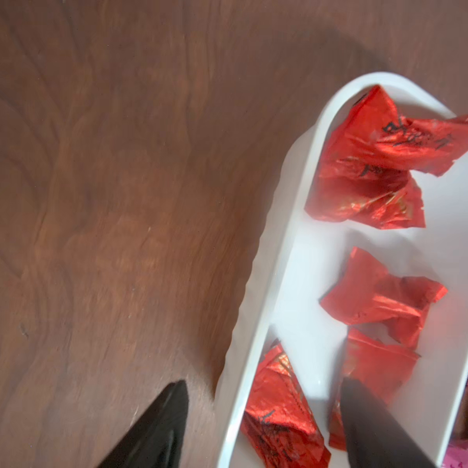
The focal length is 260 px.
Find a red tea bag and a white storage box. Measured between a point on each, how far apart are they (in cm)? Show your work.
Red tea bag: at (371, 296), depth ~ 19.9 cm
White storage box: at (452, 252), depth ~ 21.1 cm
Offset across the image ~ 7.6 cm
Depth offset = 21.1 - 19.9 = 1.2 cm
Distance = sqrt(offset across the image**2 + depth offset**2) = sqrt(7.6**2 + 1.2**2) = 7.7 cm
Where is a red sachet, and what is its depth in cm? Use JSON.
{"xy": [278, 423], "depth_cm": 18.1}
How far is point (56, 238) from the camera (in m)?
0.147
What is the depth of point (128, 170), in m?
0.157
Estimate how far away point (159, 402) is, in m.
0.077
